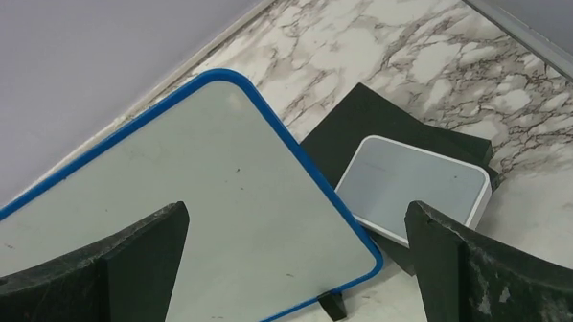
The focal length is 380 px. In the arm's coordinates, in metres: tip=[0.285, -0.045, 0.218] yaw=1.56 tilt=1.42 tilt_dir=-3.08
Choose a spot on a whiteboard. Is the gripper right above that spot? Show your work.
Whiteboard: at (273, 241)
Going straight down, the gripper lands at: (419, 299)
Offset right in the image ≈ -0.080 m
Offset up in the image ≈ 0.034 m
Image right, in the arm's axes = (cos(yaw), sin(yaw)) = (cos(1.56), sin(1.56)) = (0.011, 1.000)
Image up, in the arm's axes = (-sin(yaw), cos(yaw)) = (-1.000, 0.011)
Move = offset right · image right + offset up · image up = -0.080 · (0.011, 1.000) + 0.034 · (-1.000, 0.011) = (-0.035, -0.080) m
Target = tip + move = (0.285, -0.045) + (-0.035, -0.080) = (0.250, -0.125) m
Distance to move = √((-0.035)² + (-0.080)²) = 0.087 m
Lined up (within 0.02 m)? 0.087 ≥ 0.02, so no
